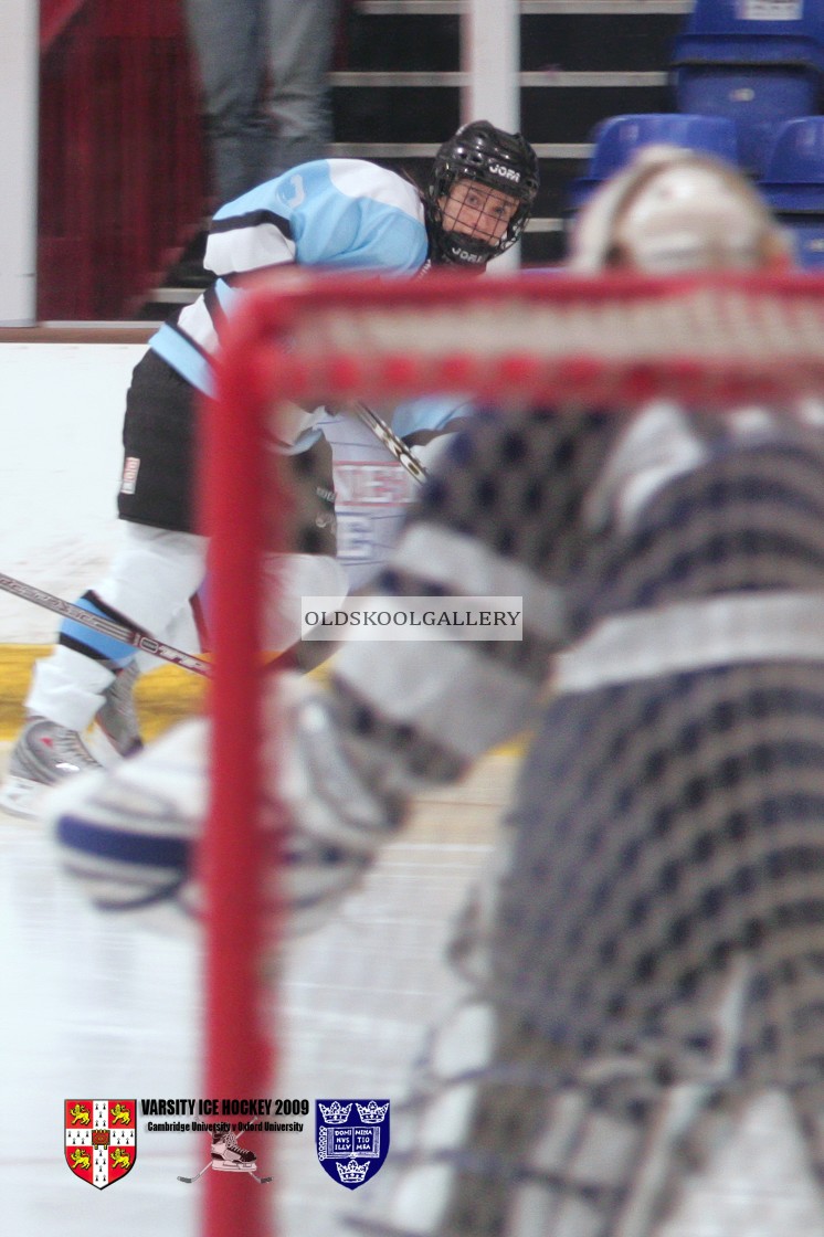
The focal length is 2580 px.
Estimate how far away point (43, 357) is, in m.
6.09
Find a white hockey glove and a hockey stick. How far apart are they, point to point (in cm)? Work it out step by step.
White hockey glove: pixel (171, 801), depth ≈ 294.4 cm
Hockey stick: pixel (390, 441), depth ≈ 471.5 cm
Difference in the image plane ≈ 58.2 cm
Depth difference = 471.5 - 294.4 = 177.1 cm
Distance = √(difference in the image plane² + depth difference²) = √(58.2² + 177.1²) = 186.4 cm
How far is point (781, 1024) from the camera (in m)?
2.89
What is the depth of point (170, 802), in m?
2.94
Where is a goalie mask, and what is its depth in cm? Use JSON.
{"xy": [676, 218], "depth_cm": 294.1}
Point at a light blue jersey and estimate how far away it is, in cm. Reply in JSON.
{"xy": [298, 238], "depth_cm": 496.4}
